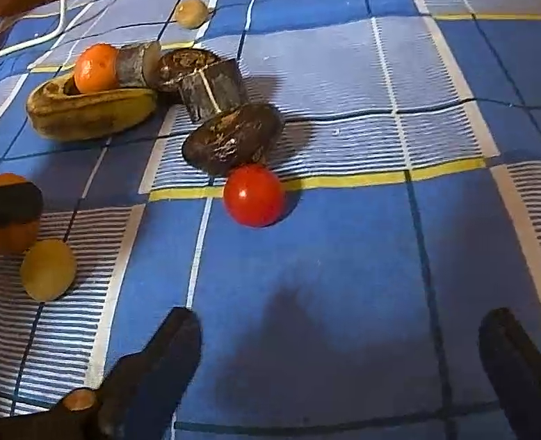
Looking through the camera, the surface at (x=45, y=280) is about 6.7 in away.
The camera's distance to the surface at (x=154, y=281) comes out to 7.0 in.
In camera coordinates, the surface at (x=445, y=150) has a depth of 7.4 in.
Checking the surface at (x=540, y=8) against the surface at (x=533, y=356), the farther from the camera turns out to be the surface at (x=540, y=8).
